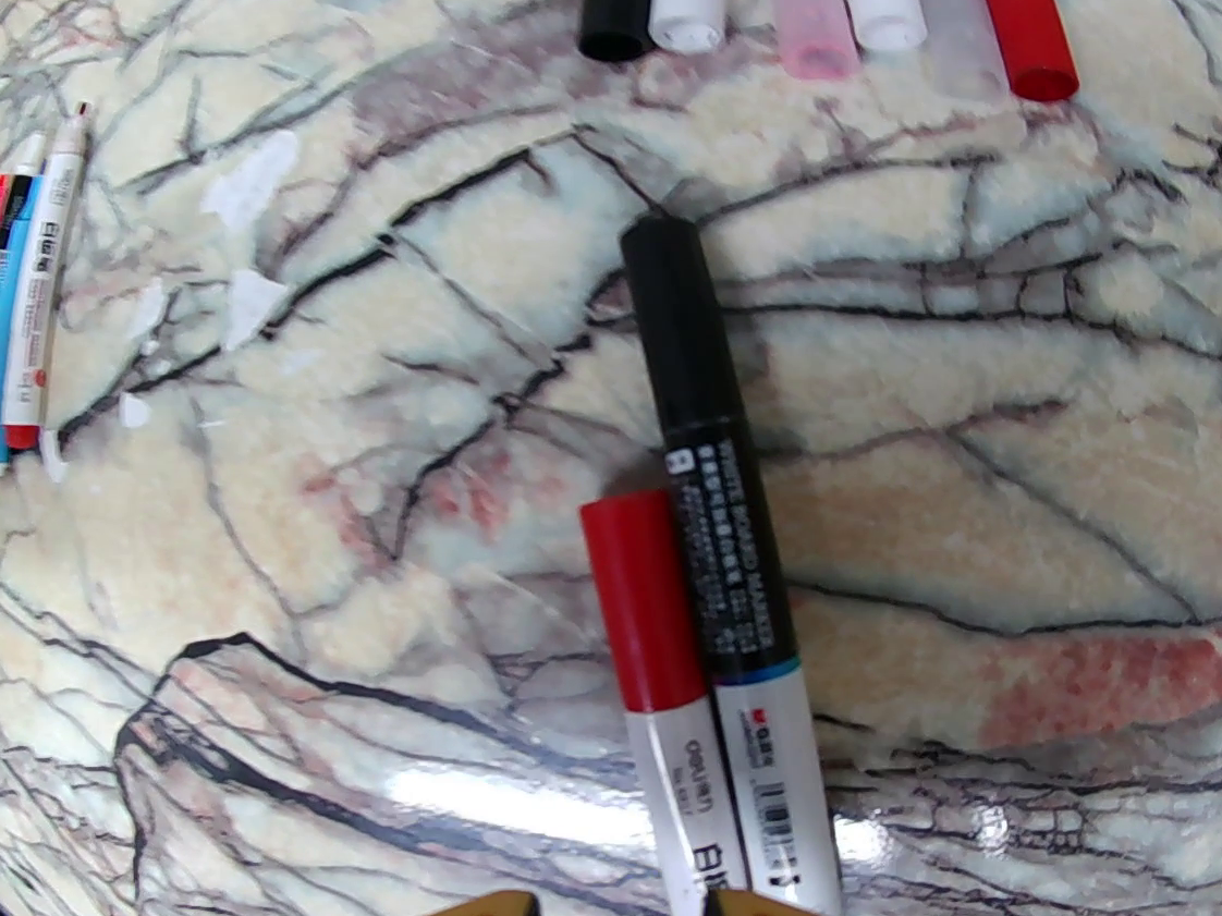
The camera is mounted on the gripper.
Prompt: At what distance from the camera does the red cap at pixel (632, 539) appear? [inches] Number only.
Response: 4.9

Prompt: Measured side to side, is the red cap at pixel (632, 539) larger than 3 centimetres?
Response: no

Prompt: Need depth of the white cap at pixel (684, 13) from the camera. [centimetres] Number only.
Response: 11.9

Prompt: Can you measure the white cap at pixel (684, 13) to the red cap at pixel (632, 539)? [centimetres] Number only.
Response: 10.3

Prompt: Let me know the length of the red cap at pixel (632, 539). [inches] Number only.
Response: 1.5

